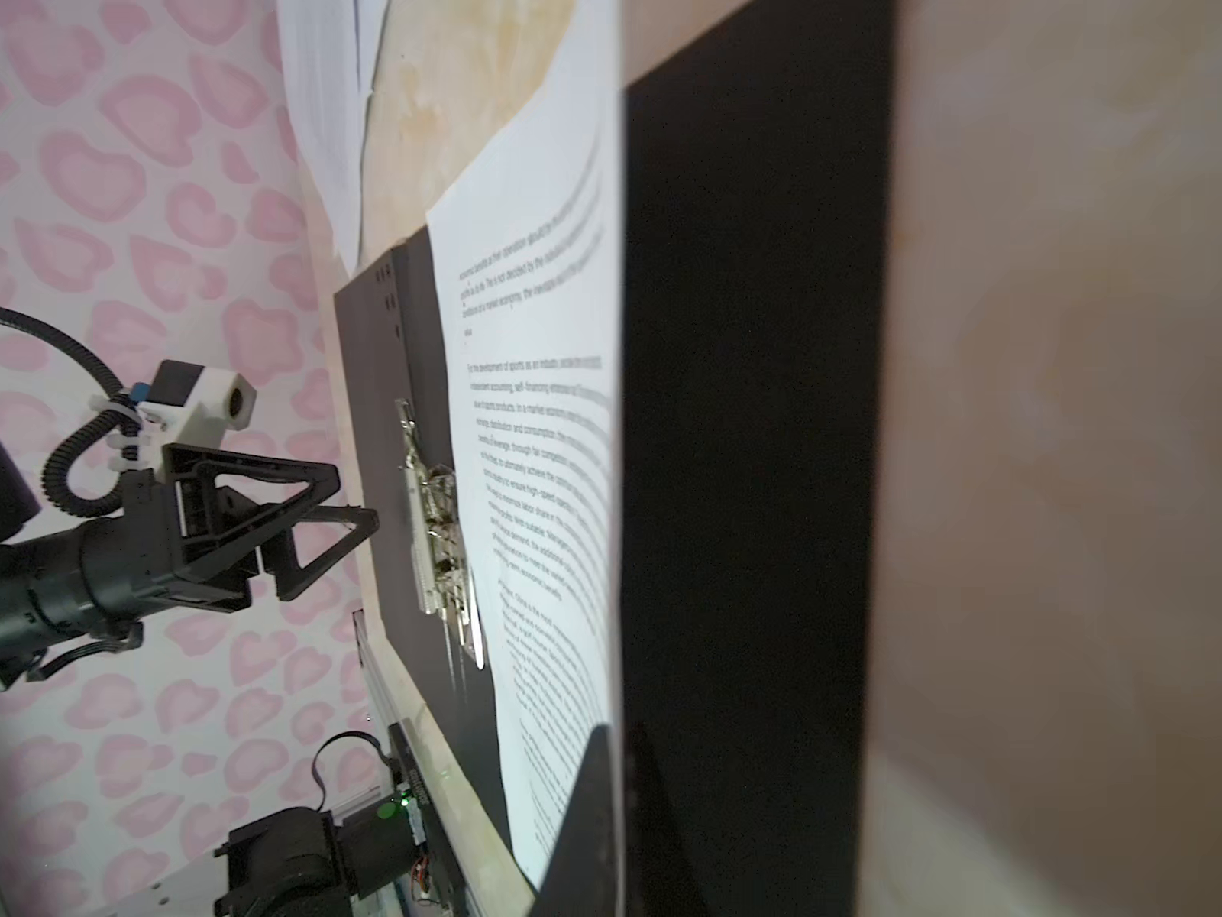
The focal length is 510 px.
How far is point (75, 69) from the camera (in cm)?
46.8
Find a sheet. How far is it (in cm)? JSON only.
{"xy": [524, 221], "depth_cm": 15.9}
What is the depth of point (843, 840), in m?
0.101
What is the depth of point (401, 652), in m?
0.453
